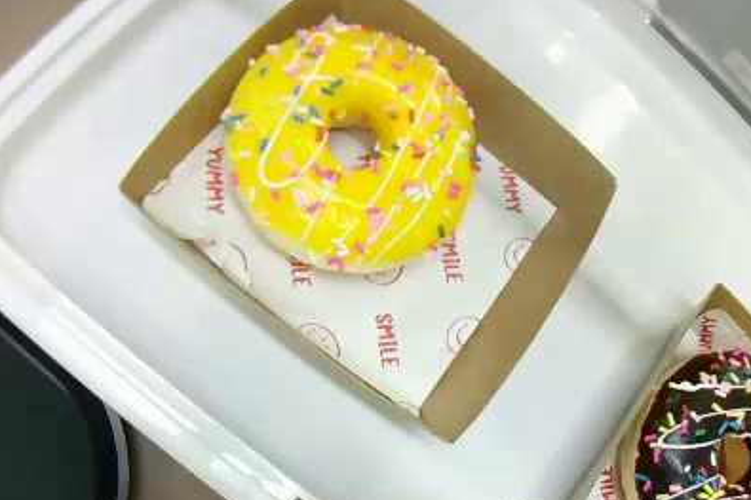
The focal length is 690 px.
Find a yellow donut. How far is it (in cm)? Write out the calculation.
Position in the image: (367, 217)
Endpoints: (228, 159), (474, 137)
Size in pixels = sqrt((474 - 228)^2 + (159 - 137)^2) = 247 px
True size: about 8.8 cm
Distance from the camera = focal length * true size / size in pixels = 690 * 8.8 / 247 = 24.6 cm
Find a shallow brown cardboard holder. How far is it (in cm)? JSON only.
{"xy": [516, 128], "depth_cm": 26.4}
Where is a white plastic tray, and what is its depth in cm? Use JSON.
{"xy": [38, 227], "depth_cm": 22.8}
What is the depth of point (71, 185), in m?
0.23
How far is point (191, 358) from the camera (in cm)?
23.6
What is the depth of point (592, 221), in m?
0.26
